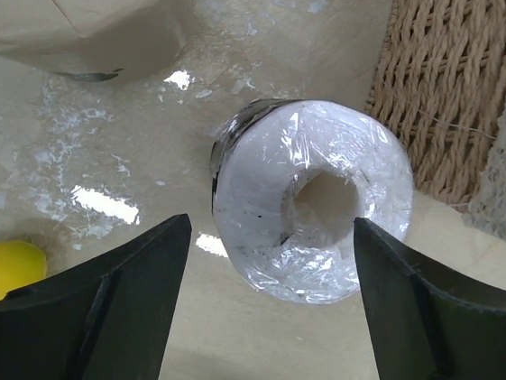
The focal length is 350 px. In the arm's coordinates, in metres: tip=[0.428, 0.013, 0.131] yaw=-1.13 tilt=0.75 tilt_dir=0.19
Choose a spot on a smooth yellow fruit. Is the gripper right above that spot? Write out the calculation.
Smooth yellow fruit: pixel (20, 262)
Going straight down, the gripper lands at: (266, 217)
Error right in the picture ~ -0.133 m
Error up in the picture ~ -0.039 m
Picture right, in the arm's axes = (cos(yaw), sin(yaw)) = (cos(-1.13), sin(-1.13)) = (0.427, -0.904)
Picture up, in the arm's axes = (-sin(yaw), cos(yaw)) = (0.904, 0.427)
Move = error right * picture right + error up * picture up = -0.133 * (0.427, -0.904) + (-0.039) * (0.904, 0.427) = (-0.092, 0.104) m
Target = tip + move = (0.428, 0.013) + (-0.092, 0.104) = (0.336, 0.117) m
Length of the move = sqrt((-0.092)**2 + 0.104**2) = 0.139 m
Lined up (within 0.02 m)? 0.139 >= 0.02, so no
